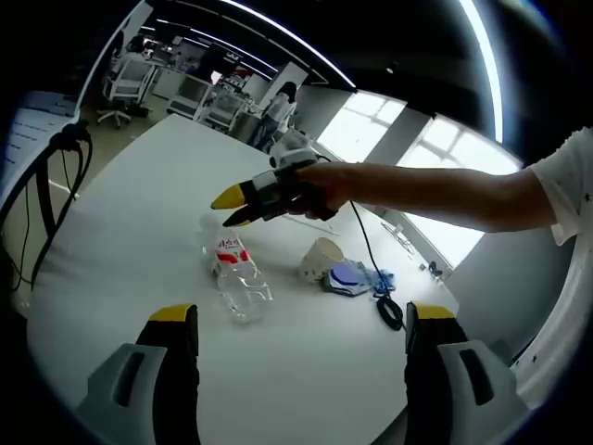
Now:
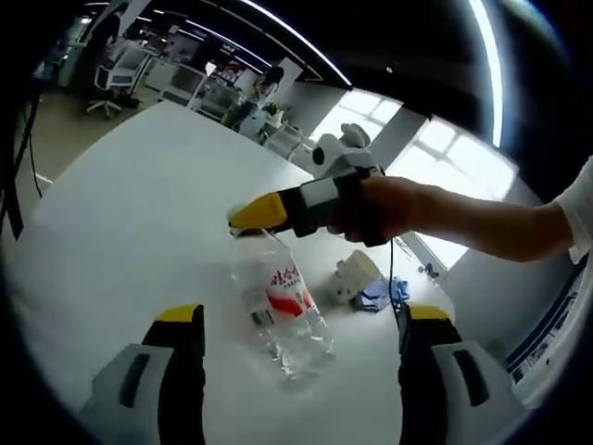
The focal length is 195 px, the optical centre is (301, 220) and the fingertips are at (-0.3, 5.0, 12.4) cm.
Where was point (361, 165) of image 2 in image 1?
[295, 161]
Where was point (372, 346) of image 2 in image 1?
[348, 331]
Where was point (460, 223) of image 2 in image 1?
[402, 195]
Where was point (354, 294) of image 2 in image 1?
[320, 275]
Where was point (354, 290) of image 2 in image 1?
[318, 271]
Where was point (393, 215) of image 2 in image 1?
[329, 193]
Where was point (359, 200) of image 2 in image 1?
[299, 185]
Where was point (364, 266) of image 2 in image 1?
[326, 250]
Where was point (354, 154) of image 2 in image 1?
[291, 154]
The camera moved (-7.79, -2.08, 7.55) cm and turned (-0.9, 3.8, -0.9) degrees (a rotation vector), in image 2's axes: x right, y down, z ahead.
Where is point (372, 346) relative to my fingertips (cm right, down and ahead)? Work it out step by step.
In image 1: (348, 331)
Lens distortion: too large to triangulate
Depth by eye ≈ 26.0 cm
Right of the camera ≈ 11.7 cm
Down from the camera ≈ 20.9 cm
From the fingertips = (right, down, depth) − fingertips = (11.7, 20.9, 26.0) − (-0.3, 5.0, 12.4) = (12.0, 15.9, 13.6) cm
Between the fingers? no
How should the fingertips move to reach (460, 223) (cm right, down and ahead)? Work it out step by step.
In image 1: (402, 195)
Lens distortion: too large to triangulate
Depth by eye ≈ 18.4 cm
Right of the camera ≈ 19.9 cm
Down from the camera ≈ 0.5 cm
From the fingertips = (right, down, depth) − fingertips = (19.9, 0.5, 18.4) − (-0.3, 5.0, 12.4) = (20.2, -4.5, 6.0) cm
Between the fingers? no
